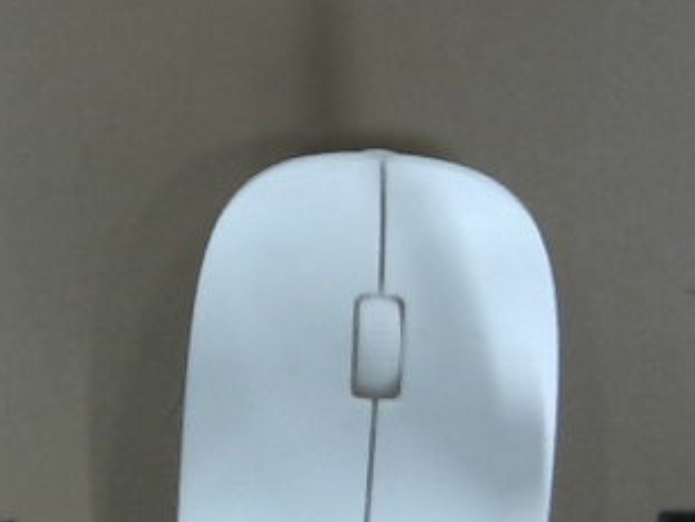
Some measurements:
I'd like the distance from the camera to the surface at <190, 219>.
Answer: 17.5 cm
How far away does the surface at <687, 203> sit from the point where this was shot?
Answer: 18.1 cm
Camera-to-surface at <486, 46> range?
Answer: 17.0 cm
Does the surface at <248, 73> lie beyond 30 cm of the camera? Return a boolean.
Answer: false
